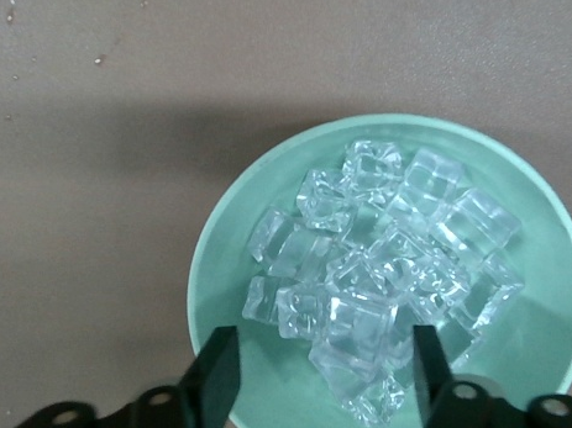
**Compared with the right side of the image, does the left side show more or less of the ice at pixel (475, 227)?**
less

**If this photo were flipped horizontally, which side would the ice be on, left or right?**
left

